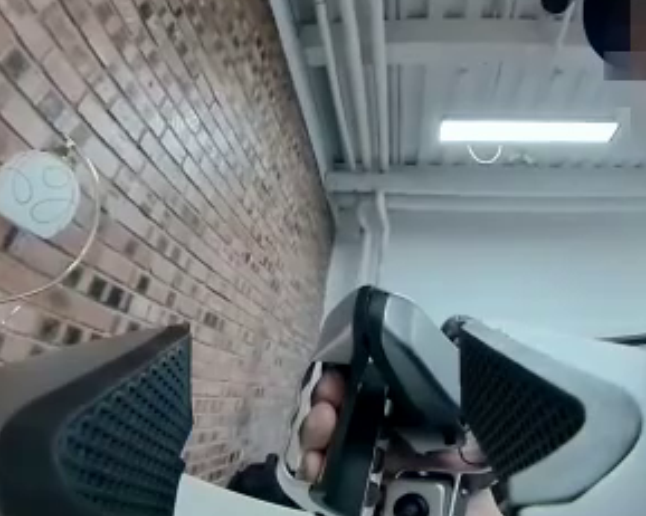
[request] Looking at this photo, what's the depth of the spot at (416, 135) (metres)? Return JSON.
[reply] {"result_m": 2.86}
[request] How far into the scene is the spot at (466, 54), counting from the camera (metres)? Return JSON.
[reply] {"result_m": 1.73}
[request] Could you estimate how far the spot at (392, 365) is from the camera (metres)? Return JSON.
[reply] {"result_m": 0.15}
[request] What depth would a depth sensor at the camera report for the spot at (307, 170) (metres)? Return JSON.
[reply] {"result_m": 2.26}
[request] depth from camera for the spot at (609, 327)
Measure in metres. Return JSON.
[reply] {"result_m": 2.55}
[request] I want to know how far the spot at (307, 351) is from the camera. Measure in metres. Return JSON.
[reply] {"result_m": 2.81}
